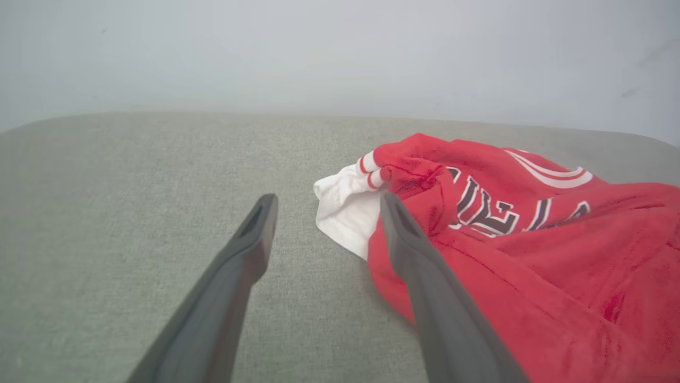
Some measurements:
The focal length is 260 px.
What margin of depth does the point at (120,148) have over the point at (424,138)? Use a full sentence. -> Taking the point at (424,138) as the reference, the point at (120,148) is farther away by 41 mm.
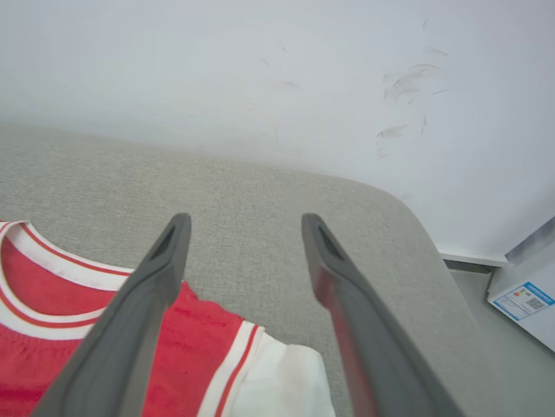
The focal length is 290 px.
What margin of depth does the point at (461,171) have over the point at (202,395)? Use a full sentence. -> Taking the point at (202,395) as the reference, the point at (461,171) is farther away by 436 mm.
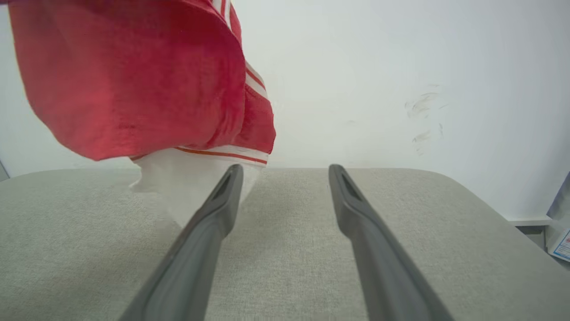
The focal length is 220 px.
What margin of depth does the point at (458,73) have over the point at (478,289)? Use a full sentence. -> Taking the point at (478,289) as the reference, the point at (458,73) is farther away by 321 mm.
